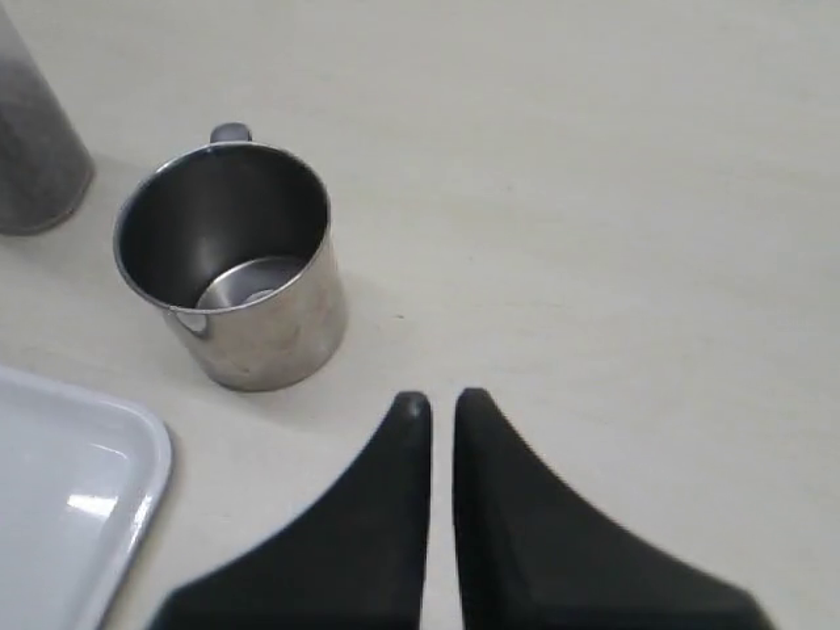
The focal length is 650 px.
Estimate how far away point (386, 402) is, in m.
0.313
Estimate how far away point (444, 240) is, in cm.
36.7
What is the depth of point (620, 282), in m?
0.352
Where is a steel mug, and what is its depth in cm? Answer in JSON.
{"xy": [223, 243], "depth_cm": 32.8}
